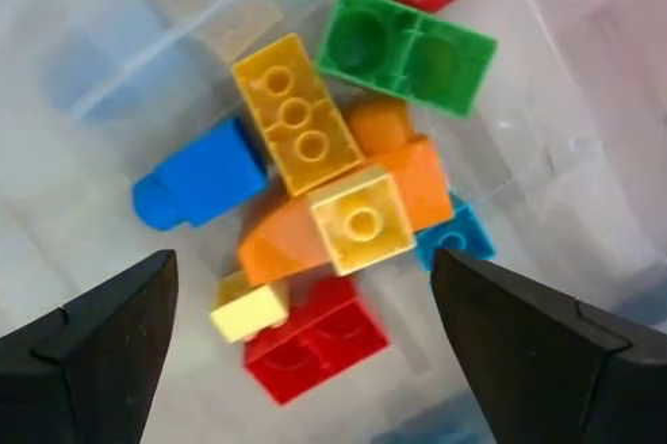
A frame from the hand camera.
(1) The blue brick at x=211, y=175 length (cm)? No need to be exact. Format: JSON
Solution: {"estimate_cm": 6}
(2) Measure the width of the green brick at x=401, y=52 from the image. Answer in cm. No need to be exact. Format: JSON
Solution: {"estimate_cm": 3}
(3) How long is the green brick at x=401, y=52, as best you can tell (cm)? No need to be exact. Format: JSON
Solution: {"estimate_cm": 6}
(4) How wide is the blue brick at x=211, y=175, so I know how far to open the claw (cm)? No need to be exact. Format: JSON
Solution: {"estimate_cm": 3}
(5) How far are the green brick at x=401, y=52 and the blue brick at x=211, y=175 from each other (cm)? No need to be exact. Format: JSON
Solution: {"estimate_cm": 9}
